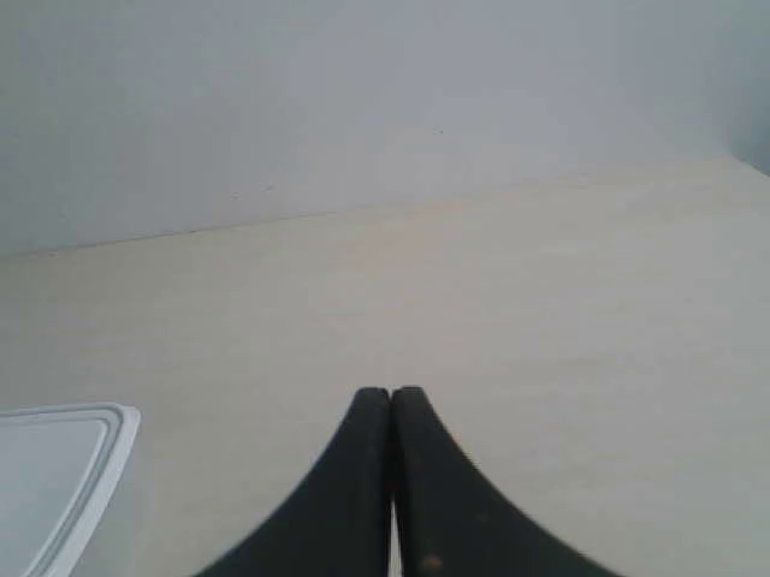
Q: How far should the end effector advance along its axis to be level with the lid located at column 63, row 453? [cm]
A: About 16.8 cm.
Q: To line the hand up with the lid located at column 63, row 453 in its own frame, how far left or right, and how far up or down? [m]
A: Move 0.172 m left and 0.134 m down.
